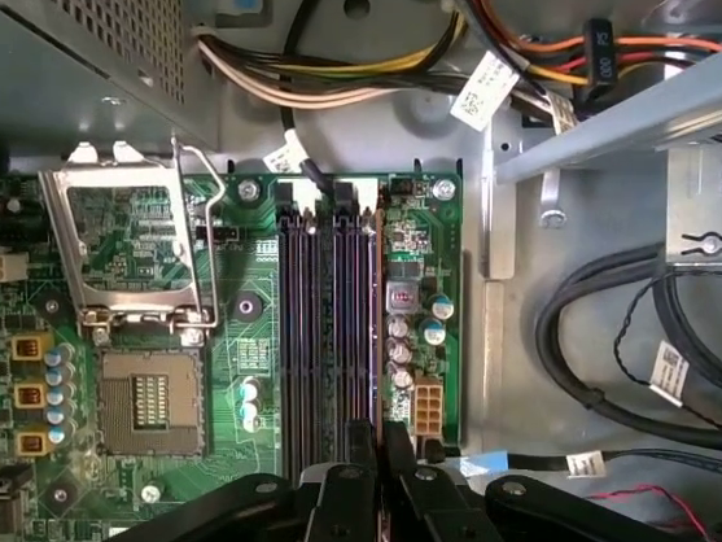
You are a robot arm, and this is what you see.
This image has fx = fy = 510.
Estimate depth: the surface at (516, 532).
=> 4.0 inches
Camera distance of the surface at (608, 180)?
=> 8.1 inches
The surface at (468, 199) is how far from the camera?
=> 7.9 inches
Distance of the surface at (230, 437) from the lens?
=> 7.7 inches
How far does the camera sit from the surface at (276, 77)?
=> 7.3 inches
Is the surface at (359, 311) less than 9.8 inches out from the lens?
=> Yes
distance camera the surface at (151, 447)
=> 7.6 inches
